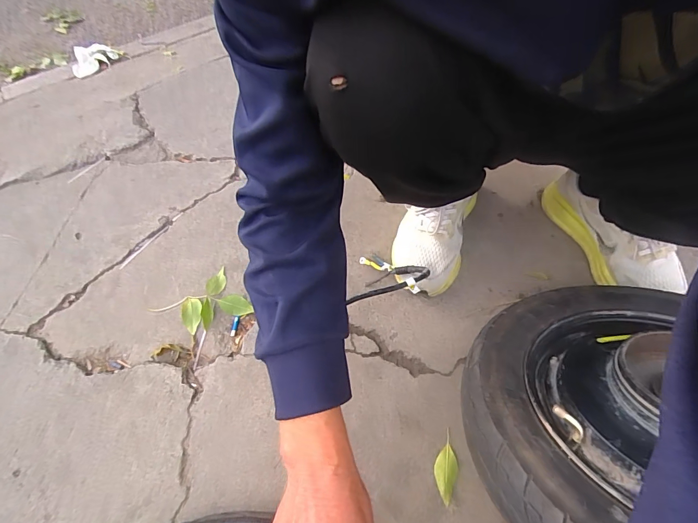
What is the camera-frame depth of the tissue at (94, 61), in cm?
123.9
